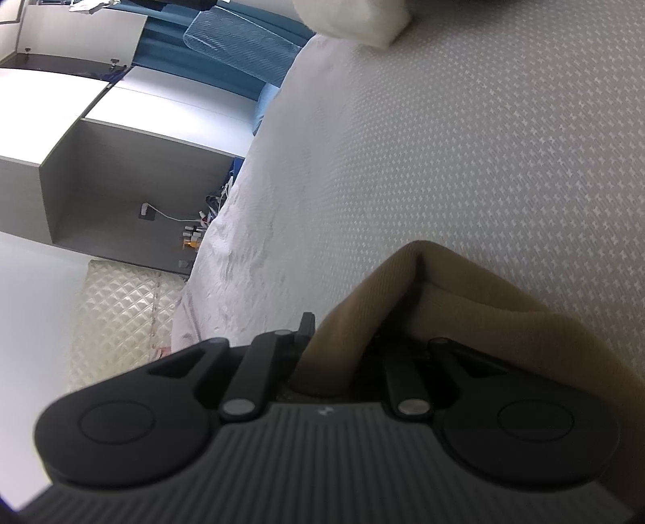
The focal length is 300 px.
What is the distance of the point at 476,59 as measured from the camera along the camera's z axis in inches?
6.16

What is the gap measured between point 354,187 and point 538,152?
16.6cm

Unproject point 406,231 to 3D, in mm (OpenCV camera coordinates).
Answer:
(54, -10, 197)

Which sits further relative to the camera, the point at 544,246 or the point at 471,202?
the point at 471,202

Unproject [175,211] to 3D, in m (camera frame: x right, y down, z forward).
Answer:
(-0.835, -0.195, 1.493)

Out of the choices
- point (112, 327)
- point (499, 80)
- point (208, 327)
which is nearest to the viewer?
point (499, 80)

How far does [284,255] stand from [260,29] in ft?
4.629

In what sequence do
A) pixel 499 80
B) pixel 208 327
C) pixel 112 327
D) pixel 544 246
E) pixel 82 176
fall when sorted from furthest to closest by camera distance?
pixel 82 176
pixel 112 327
pixel 208 327
pixel 499 80
pixel 544 246

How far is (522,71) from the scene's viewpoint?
0.413 feet

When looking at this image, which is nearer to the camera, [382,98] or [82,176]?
[382,98]

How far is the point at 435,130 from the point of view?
0.606 feet

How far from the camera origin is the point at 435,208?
0.580 ft

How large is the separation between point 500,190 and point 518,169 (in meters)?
0.016

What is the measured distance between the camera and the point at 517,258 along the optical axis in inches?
4.94

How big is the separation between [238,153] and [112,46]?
1296 millimetres

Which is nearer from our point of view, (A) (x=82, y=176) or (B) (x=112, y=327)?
(B) (x=112, y=327)

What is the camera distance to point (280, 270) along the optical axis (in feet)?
1.252

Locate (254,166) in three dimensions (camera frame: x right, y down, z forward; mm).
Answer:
(-146, -164, 579)

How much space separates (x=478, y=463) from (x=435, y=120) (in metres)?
0.201

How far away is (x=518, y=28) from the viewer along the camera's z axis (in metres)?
0.124

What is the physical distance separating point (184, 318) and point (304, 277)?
0.683 meters

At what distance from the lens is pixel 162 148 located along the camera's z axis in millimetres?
1223

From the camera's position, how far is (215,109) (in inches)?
61.16
